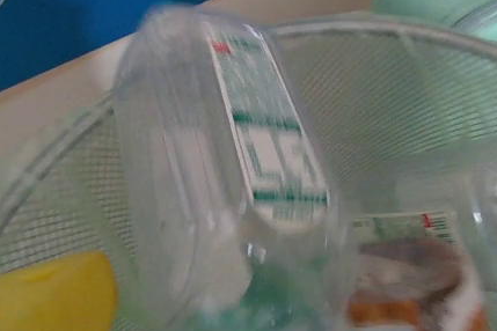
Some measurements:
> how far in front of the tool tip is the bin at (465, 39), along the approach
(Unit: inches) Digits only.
4.8
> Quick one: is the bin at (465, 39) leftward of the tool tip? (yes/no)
No
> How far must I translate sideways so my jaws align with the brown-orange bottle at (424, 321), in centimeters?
right: 3.5
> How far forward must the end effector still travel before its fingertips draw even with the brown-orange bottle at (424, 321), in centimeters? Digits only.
3.6
